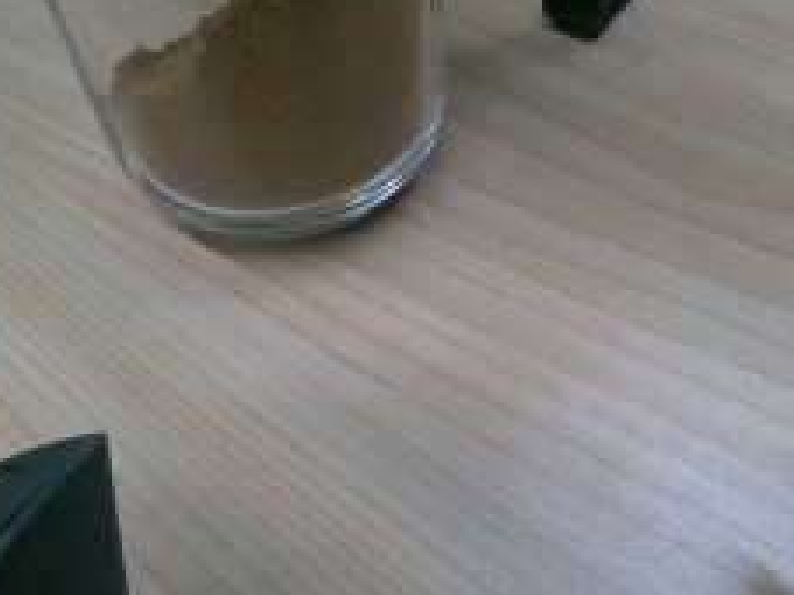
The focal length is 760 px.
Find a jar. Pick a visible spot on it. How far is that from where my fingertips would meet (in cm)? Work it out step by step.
Where the fingertips would meet: at (475, 447), depth ≈ 11.2 cm
Jar: at (278, 89), depth ≈ 14.0 cm
Forward = object depth − fingertip depth = 14.0 − 11.2 = 2.8 cm
Right of the fingertips ≈ -3.4 cm
Down from the fingertips ≈ -6.4 cm
Total distance = √(forward² + right² + down²) = √(2.8² + (-3.4)² + (-6.4)²) = 7.8 cm
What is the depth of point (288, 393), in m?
0.145
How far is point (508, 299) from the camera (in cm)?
15.7
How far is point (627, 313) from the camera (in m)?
0.155
